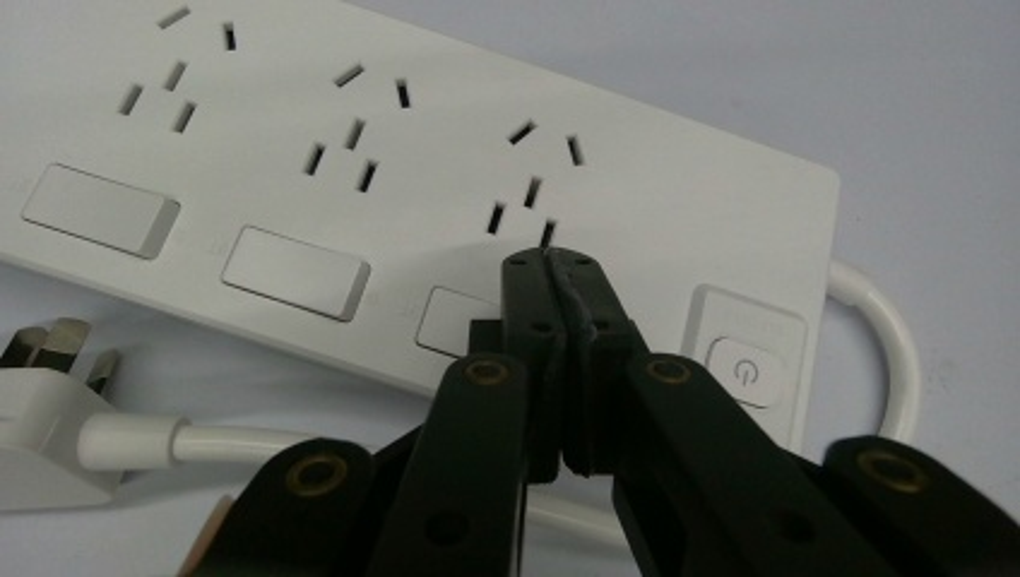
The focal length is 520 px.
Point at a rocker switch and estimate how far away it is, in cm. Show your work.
Position in the image: (453, 325)
Edge pixels: (446, 354), (466, 295)
Span in pixels = sqrt((466 - 446)^2 + (354 - 295)^2) = 62 px
True span ≈ 1.4 cm
Depth = focal length * true span / span in pixels = 520 * 1.4 / 62 = 11.7 cm
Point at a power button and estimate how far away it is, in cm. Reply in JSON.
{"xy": [749, 371], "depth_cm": 11.8}
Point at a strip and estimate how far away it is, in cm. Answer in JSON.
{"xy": [398, 181], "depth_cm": 12.1}
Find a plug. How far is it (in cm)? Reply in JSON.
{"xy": [49, 400], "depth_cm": 9.8}
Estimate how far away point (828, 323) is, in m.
0.15
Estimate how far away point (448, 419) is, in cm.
6.5
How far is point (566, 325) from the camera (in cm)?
8.6
